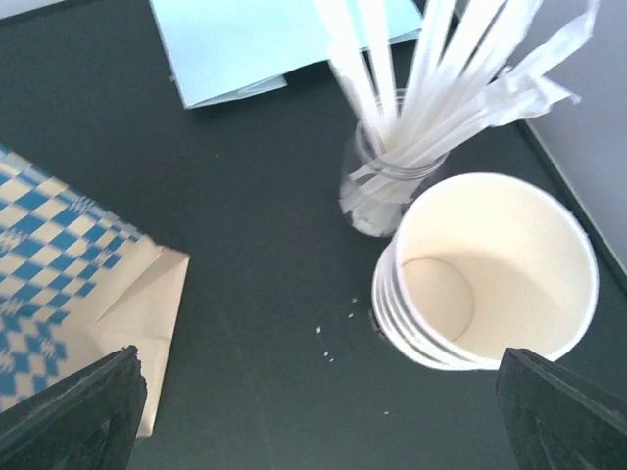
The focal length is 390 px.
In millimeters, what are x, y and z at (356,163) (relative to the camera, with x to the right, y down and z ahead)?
(33, -52, 273)

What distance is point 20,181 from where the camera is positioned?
0.524 feet

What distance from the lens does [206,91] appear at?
0.39m

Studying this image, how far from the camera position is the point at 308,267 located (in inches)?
13.78

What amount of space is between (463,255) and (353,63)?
0.14 m

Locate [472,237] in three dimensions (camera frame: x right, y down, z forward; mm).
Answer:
(99, 1, 232)

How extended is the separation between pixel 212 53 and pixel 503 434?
45.0cm

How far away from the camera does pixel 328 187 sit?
37.4 centimetres

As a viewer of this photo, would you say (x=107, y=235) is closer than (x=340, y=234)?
Yes

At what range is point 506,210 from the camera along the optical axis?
0.20 meters

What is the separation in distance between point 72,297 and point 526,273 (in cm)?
26.9

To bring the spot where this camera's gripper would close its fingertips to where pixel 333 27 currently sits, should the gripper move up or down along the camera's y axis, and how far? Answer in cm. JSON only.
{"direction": "up", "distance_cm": 13.4}

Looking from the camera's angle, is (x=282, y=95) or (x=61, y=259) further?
(x=282, y=95)

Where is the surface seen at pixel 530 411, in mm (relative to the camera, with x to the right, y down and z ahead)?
(47, 37, 80)

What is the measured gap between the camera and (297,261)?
35.2cm

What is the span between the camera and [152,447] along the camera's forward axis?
0.31 metres

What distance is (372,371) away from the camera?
1.057 ft

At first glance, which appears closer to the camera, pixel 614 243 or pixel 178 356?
pixel 178 356

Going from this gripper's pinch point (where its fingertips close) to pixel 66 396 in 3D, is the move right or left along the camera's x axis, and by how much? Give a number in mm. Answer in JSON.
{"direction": "left", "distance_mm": 47}

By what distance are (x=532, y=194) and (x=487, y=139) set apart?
244mm

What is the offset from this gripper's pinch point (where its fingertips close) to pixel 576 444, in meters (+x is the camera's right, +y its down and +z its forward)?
(0.044, 0.003, -0.028)

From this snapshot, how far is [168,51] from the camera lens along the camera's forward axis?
1.322 feet

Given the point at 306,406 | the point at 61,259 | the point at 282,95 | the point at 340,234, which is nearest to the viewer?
the point at 61,259

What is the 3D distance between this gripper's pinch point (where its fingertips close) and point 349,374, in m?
0.24

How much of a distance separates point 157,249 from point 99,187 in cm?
15.0

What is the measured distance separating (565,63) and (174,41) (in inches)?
15.63

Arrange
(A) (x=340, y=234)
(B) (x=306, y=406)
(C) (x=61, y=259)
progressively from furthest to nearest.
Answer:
(A) (x=340, y=234) → (B) (x=306, y=406) → (C) (x=61, y=259)
